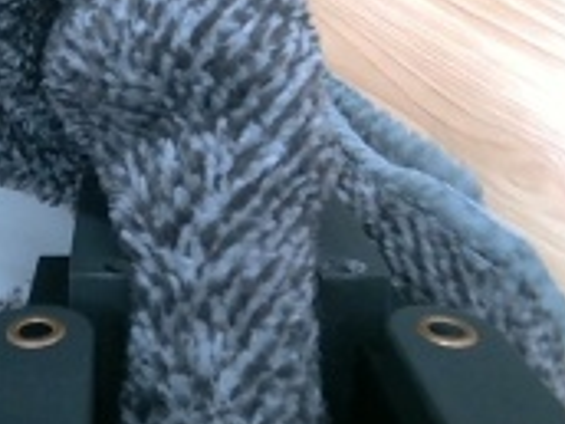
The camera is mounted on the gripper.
The estimated depth of the spot at pixel (445, 258) from the camera is 0.11 m.
The spot at pixel (287, 369) lies at roughly 0.07 m from the camera.
The depth of the spot at pixel (428, 195) is 0.11 m.
The spot at pixel (106, 409) has a depth from the camera of 0.08 m.
In the comparison between the spot at pixel (428, 238) and the spot at pixel (372, 330), the closer to the camera is the spot at pixel (372, 330).
The distance from the camera to the spot at pixel (320, 313) is 0.08 m.
A string stretched from the spot at pixel (445, 258) to the spot at pixel (428, 195) would measure 0.01 m.
